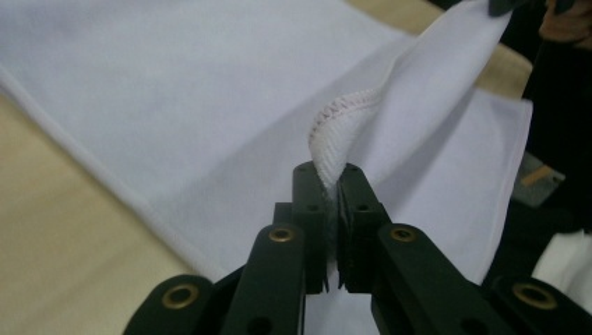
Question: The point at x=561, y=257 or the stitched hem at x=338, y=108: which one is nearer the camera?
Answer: stitched hem at x=338, y=108

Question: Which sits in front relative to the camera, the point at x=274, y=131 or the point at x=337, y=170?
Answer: point at x=337, y=170

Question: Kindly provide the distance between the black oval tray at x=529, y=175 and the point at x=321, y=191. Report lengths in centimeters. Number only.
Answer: black oval tray not visible

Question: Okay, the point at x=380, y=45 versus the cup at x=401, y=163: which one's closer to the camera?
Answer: cup not found

